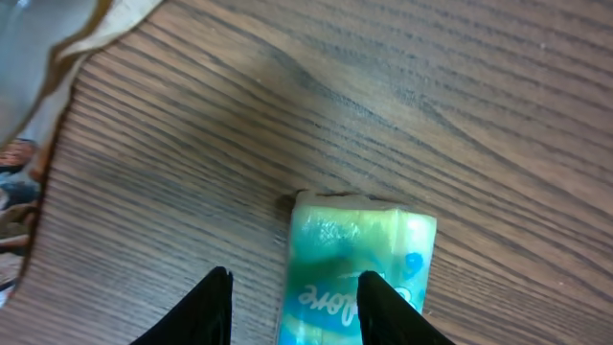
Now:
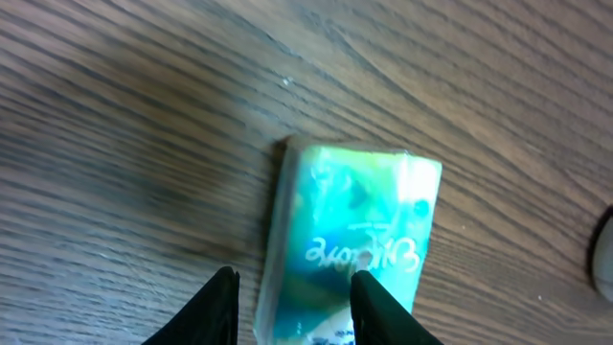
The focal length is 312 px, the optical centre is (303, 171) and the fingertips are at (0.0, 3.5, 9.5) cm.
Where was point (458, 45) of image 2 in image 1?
[551, 107]
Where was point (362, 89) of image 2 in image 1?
[451, 152]
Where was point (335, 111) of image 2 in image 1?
[426, 171]
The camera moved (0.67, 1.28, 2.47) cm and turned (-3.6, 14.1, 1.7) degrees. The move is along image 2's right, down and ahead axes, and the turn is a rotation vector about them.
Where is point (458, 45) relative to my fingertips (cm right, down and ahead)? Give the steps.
Match in image 1: (551, 107)
Lens distortion: small
Without the rotation = (551, 107) rotated by (3.6, -14.1, -1.7) degrees = (445, 91)
Shift in y = 91 - 45 = 46 px
Pixels from centre = 91 - 171 = -80 px
Depth = (focal length * move down - pixels from centre * move ahead) / shift = (312 * 1.28 - (-80) * 2.47) / 46 = (399.36 - (-197.6)) / 46 = 596.96 / 46 = 13.0 cm
Right of the camera = (x - centre x) * depth / focal length = (458 - 303) * 13.0 / 312 = 6.5 cm
Down from the camera = (y - centre y) * depth / focal length = (45 - 171) * 13.0 / 312 = -5.2 cm
From the fingertips = (right, down, depth) - fingertips = (6.5, -5.2, 13.0) - (0.0, 3.5, 9.5) = (6.5, -8.7, 3.5) cm
Between the fingers? no
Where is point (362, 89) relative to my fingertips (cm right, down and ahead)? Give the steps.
Match in image 1: (451, 152)
Lens distortion: small
Without the rotation = (451, 152) rotated by (3.6, -14.1, -1.7) degrees = (365, 131)
Shift in y = 131 - 89 = 42 px
Pixels from centre = 131 - 171 = -40 px
Depth = (focal length * move down - pixels from centre * move ahead) / shift = (312 * 1.28 - (-40) * 2.47) / 42 = (399.36 - (-98.8)) / 42 = 498.16 / 42 = 11.9 cm
Right of the camera = (x - centre x) * depth / focal length = (362 - 303) * 11.9 / 312 = 2.3 cm
Down from the camera = (y - centre y) * depth / focal length = (89 - 171) * 11.9 / 312 = -3.1 cm
From the fingertips = (right, down, depth) - fingertips = (2.3, -3.1, 11.9) - (0.0, 3.5, 9.5) = (2.3, -6.6, 2.4) cm
Between the fingers? no
